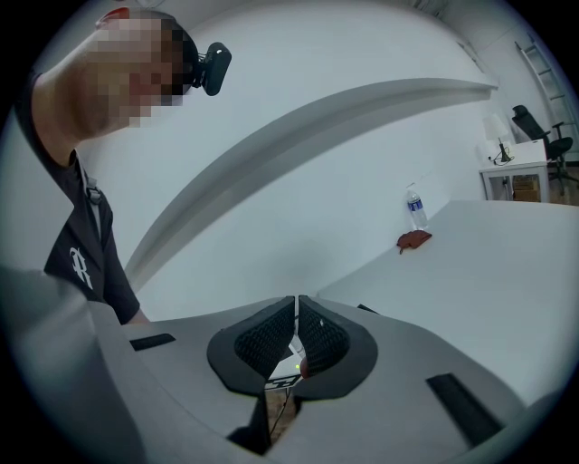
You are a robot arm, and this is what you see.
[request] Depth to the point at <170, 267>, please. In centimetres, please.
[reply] I'd estimate 63.0 centimeters.
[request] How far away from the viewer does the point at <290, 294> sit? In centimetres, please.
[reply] Around 63.8 centimeters.
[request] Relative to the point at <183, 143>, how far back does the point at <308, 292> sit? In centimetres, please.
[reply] The point at <308, 292> is farther by 25.9 centimeters.
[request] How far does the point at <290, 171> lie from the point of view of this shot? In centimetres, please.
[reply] Approximately 53.0 centimeters.
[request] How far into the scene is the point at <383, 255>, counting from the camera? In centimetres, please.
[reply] Approximately 58.2 centimeters.
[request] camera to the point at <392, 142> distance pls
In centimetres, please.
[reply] I'd estimate 49.0 centimeters.
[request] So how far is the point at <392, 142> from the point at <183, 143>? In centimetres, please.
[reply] About 88.3 centimeters, straight-line.
